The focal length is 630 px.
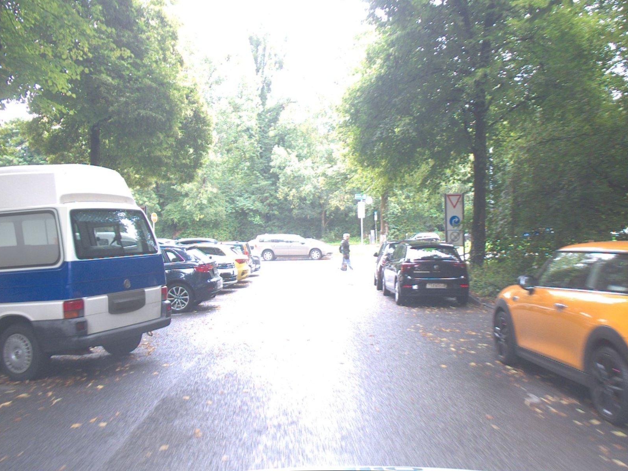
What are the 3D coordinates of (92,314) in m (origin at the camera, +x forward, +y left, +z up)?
(7.09, 2.44, -0.83)

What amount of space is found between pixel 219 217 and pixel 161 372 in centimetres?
6557

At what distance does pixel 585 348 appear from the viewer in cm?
562

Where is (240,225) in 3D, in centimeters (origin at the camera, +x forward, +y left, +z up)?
(7592, 875, 113)

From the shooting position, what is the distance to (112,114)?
20090 mm

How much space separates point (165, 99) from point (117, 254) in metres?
12.5

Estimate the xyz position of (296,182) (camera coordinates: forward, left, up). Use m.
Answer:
(71.52, 1.95, 5.72)

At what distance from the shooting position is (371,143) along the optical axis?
20.2 m

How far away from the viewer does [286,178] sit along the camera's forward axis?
249ft

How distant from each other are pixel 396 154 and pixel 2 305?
17856 millimetres

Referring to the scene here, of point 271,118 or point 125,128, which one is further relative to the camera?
point 271,118

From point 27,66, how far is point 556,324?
40.5 ft

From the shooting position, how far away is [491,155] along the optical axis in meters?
21.3

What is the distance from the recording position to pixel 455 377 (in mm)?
6758

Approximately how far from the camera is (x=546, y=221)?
49.5 feet

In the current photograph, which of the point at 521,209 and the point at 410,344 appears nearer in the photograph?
the point at 410,344

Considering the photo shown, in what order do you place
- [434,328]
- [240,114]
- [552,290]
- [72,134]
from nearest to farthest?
[552,290] < [434,328] < [72,134] < [240,114]

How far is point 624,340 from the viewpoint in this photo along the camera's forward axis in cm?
507

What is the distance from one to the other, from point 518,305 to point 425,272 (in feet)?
24.3

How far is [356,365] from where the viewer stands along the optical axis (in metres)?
7.46

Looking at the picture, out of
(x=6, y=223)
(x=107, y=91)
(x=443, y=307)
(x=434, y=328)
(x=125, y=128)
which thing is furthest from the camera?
(x=125, y=128)

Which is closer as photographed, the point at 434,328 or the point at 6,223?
the point at 6,223

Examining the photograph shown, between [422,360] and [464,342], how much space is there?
147cm
